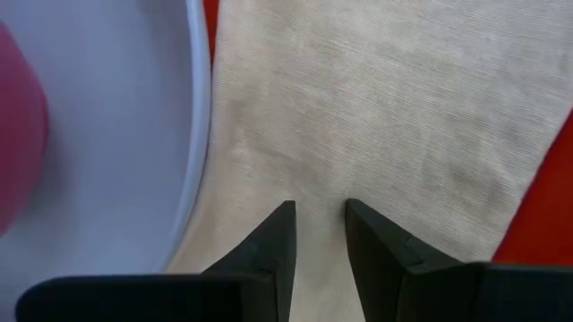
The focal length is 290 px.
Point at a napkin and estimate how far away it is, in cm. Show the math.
Pixel: (385, 117)
Edges: (208, 161), (541, 161)
Apparent size = 541 - 208 = 333 px
Real size: about 12.2 cm
Distance from the camera = focal length * real size / apparent size = 290 * 12.2 / 333 = 10.6 cm
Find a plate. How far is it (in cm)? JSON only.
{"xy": [126, 117], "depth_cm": 13.2}
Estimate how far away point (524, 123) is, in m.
0.092
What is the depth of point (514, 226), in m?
0.097
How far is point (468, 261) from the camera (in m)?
0.101
